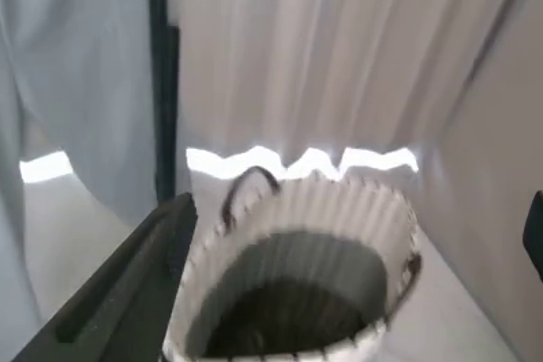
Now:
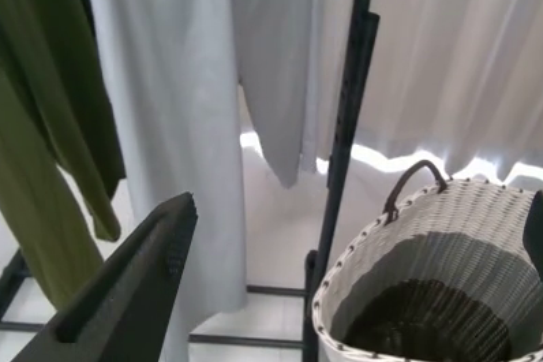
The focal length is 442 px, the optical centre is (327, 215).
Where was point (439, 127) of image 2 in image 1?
[269, 126]
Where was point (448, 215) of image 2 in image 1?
[287, 215]
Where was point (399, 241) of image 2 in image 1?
[242, 249]
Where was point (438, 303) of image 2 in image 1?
[293, 298]
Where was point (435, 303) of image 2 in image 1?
[290, 299]
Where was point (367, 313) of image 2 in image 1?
[224, 323]
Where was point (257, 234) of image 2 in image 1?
[91, 265]
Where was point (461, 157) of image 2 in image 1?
[296, 154]
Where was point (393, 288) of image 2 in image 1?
[247, 294]
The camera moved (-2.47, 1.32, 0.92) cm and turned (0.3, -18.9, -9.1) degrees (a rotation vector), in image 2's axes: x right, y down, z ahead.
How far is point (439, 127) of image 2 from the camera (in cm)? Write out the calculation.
Match in image 1: (269, 126)
Lens distortion: small
Without the rotation = (269, 126) rotated by (-0.3, 18.9, 9.1) degrees = (431, 131)
Disparity in x = 431 - 439 = -8 px, too small to triangulate
Depth by eye: about 147.9 cm
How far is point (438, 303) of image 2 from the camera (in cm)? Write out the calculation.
Match in image 1: (293, 298)
Lens distortion: small
Without the rotation = (293, 298) rotated by (-0.3, 18.9, 9.1) degrees = (427, 308)
Disparity in x = 427 - 438 = -11 px
Pixels from centre = 427 - 327 = 100 px
Depth = (focal length * move right - pixels from centre * move ahead) / disparity = (442 * (-2.47) - 100 * 0.92) / (-11) = (-1091.74 - 92) / (-11) = -1183.74 / (-11) = 107.6 cm
